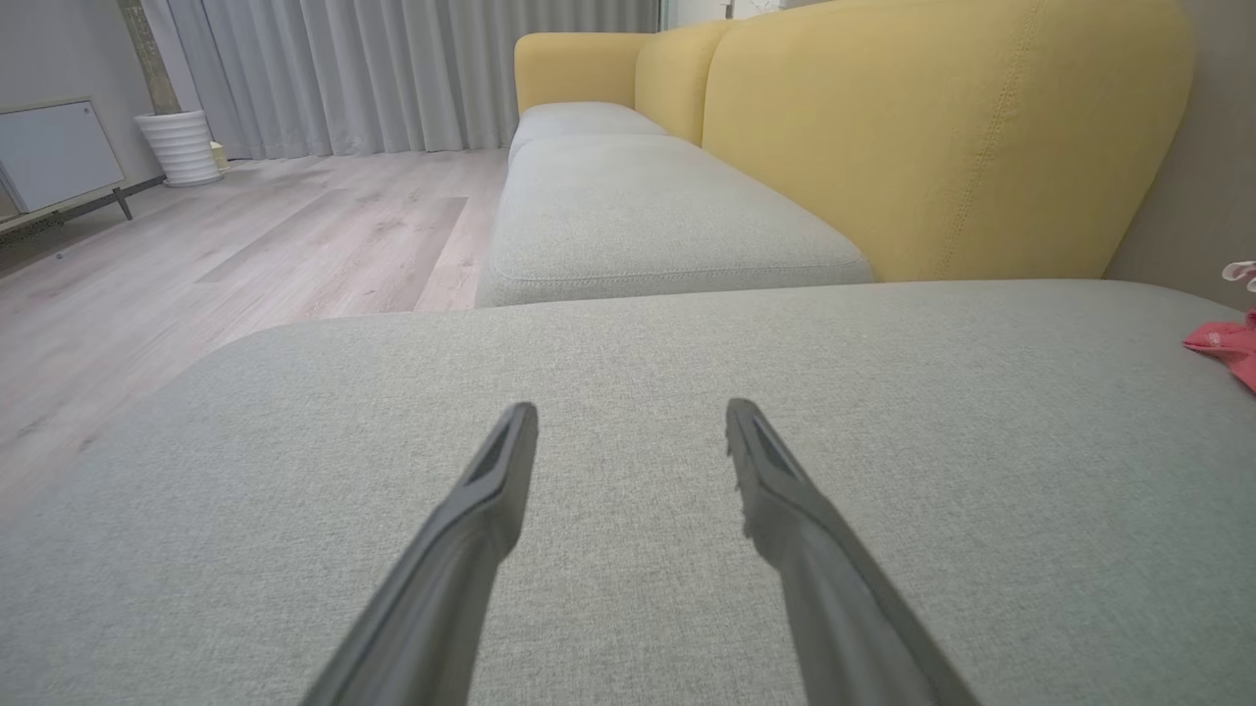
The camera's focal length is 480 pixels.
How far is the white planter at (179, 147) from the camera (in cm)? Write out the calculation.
Physical span ~ 28.4 cm
Opposite edges: (155, 154), (210, 139)
Span in pixels = sqrt((210 - 155)**2 + (154 - 139)**2) = 57 px
Depth = focal length * physical span / span in pixels = 480 * 28.4 / 57 = 239.2 cm
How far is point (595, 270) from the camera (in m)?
0.612
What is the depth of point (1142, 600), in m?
0.197
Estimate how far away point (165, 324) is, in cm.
120.6
